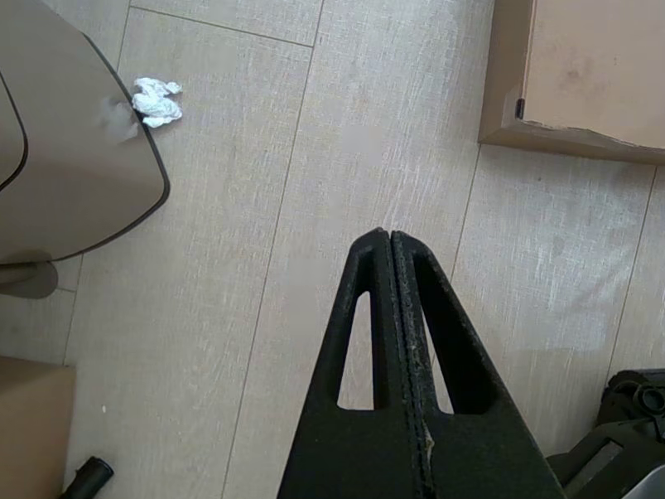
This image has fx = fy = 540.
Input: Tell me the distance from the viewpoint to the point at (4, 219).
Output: Depth: 379 millimetres.
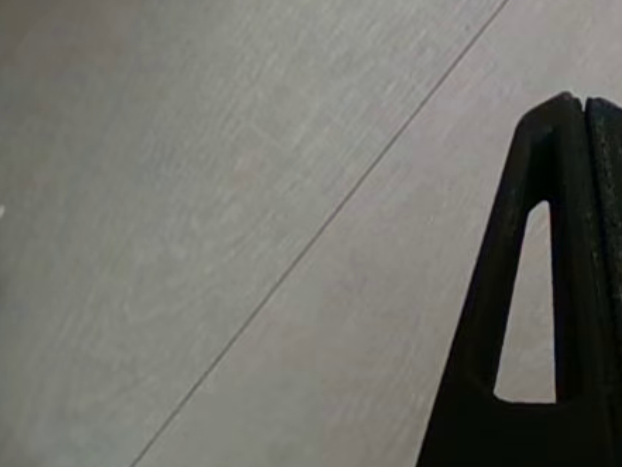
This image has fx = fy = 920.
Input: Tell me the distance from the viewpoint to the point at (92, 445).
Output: Depth: 662 millimetres.
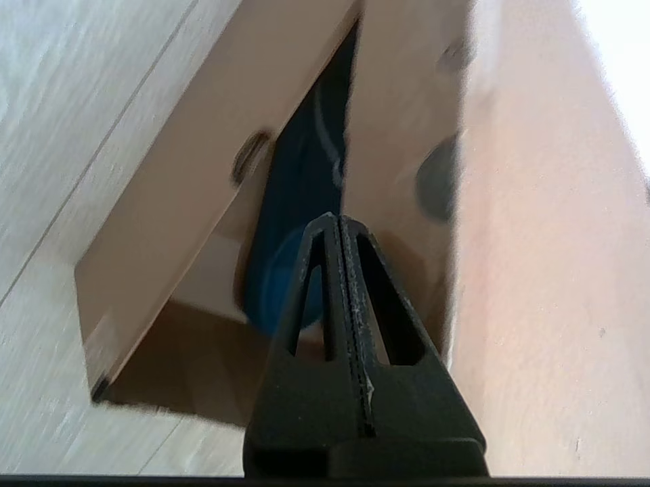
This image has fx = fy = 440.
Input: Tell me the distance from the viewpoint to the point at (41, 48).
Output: Depth: 261 millimetres.
